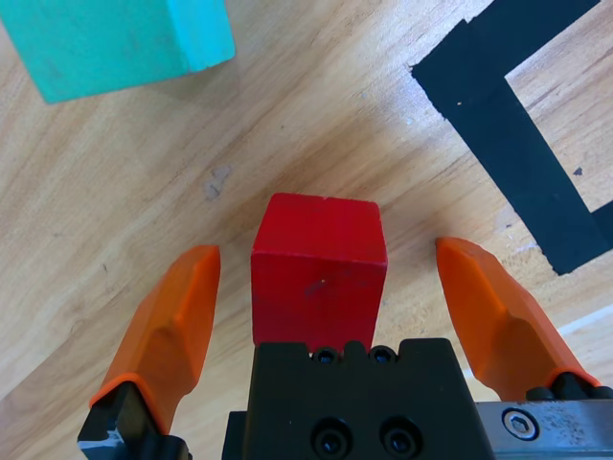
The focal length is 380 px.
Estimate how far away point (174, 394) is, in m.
0.100
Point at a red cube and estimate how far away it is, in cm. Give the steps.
Position in the image: (318, 264)
Edge pixels: (251, 267), (384, 279)
Apparent span = √((384 - 251)² + (279 - 267)²) = 134 px
True span ≈ 3.8 cm
Distance from the camera = focal length · true span / apparent span = 380 · 3.8 / 134 = 10.8 cm
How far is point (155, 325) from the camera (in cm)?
9.6
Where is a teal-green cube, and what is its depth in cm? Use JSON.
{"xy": [115, 37], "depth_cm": 8.1}
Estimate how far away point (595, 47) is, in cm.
10.9
